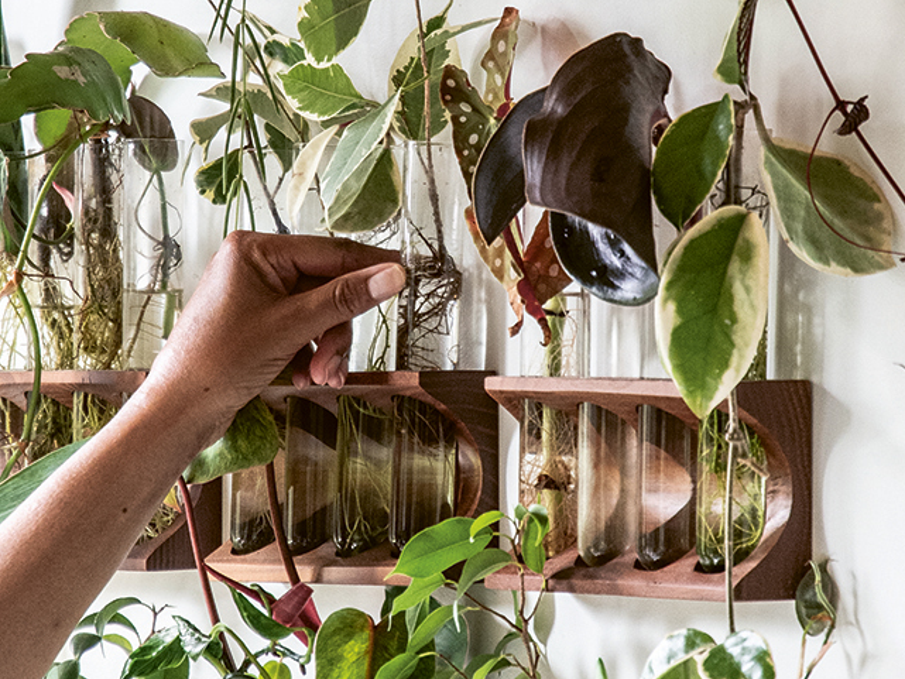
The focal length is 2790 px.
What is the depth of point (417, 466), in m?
1.51
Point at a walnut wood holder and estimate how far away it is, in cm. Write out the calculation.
Pixel: (784, 491)
Opposite edges: (487, 390), (812, 508)
Size in pixels = √((812 - 487)² + (508 - 390)²) = 346 px
Actual size ≈ 17.7 cm
Depth = focal length × actual size / size in pixels = 2790 × 17.7 / 346 = 142.7 cm
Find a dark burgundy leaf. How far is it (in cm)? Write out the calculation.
Pixel: (599, 140)
Opposite edges: (579, 277), (609, 34)
Size in pixels = √((609 - 579)² + (277 - 34)²) = 245 px
Actual size ≈ 12.0 cm
Depth = focal length × actual size / size in pixels = 2790 × 12.0 / 245 = 136.7 cm
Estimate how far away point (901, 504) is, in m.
1.41
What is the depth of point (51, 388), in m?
1.55
